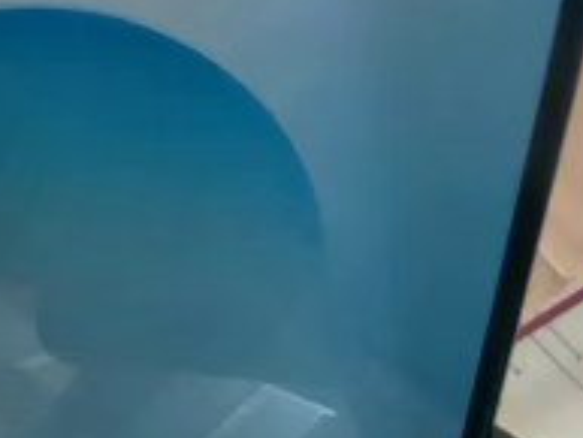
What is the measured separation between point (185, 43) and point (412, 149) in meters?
0.02

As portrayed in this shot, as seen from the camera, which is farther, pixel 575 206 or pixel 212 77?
pixel 575 206

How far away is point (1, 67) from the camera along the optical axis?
72mm

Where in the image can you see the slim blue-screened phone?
(49, 188)

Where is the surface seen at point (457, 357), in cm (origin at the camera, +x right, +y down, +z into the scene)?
(1.3, 1.1, 8.9)

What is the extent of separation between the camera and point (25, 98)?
7.3cm

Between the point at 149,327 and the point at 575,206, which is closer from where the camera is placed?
the point at 149,327

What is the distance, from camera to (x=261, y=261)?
8.3 centimetres

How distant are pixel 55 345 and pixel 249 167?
0.075 ft

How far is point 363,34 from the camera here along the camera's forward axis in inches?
2.96

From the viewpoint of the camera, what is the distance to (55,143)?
0.08 m

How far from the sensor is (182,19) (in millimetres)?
72

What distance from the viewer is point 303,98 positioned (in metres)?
0.08

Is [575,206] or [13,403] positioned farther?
[575,206]

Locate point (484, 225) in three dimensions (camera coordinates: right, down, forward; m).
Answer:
(0.015, 0.000, 0.083)

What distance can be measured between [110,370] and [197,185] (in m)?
0.02

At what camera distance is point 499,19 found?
0.08 metres
